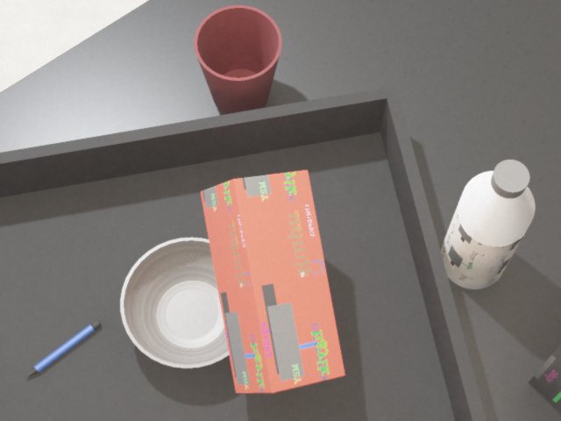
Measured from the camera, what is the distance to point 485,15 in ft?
3.92

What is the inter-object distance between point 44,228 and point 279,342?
0.29 metres

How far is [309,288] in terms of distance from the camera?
964 millimetres

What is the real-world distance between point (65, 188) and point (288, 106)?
24.3cm

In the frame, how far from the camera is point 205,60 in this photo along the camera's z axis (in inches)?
43.43

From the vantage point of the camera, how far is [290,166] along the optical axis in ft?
3.67

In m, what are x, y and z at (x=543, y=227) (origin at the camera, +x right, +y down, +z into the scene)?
(0.264, 0.017, 1.097)

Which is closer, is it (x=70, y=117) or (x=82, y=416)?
(x=82, y=416)

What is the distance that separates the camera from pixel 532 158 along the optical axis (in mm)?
1127

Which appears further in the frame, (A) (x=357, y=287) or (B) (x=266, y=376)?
(A) (x=357, y=287)

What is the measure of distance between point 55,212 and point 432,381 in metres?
0.41

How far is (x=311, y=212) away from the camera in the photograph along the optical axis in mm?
977

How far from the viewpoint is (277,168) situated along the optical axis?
1.12 metres

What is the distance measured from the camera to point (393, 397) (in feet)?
3.36

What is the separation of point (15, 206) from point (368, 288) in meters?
0.36

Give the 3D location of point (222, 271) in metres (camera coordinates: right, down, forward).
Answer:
(-0.052, 0.055, 0.983)
